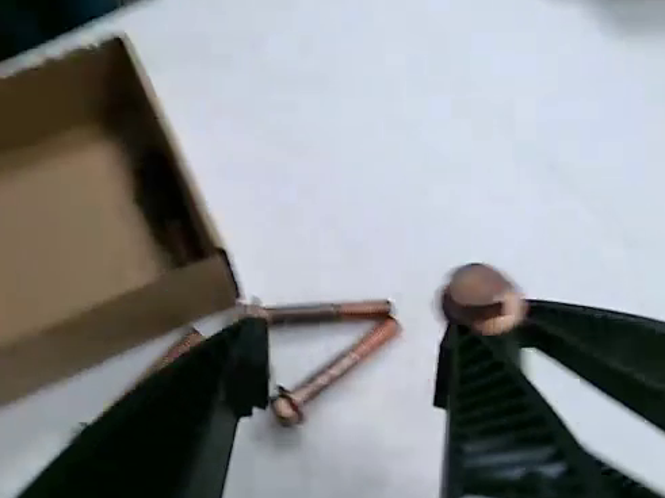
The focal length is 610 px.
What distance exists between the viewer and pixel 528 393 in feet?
0.351

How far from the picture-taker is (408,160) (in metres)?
0.376

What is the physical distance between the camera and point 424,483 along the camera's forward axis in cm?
27.9

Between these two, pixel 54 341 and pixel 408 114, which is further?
pixel 408 114

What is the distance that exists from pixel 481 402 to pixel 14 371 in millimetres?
261

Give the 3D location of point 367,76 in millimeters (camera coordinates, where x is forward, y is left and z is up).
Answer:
(414, -24, 116)

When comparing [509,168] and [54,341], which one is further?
[509,168]

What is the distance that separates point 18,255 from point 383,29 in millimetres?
285

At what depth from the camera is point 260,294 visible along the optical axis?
1.095 ft

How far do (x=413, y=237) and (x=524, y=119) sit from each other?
112 mm

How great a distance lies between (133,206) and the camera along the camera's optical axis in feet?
1.228

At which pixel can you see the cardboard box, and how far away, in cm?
[29,234], 35.8 cm

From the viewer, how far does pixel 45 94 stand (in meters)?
0.379

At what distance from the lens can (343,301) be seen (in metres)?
0.326

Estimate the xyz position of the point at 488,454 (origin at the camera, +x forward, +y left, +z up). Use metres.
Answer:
(0.091, -0.023, -0.030)

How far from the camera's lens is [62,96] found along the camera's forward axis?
0.385 meters

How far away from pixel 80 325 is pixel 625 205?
0.296 meters
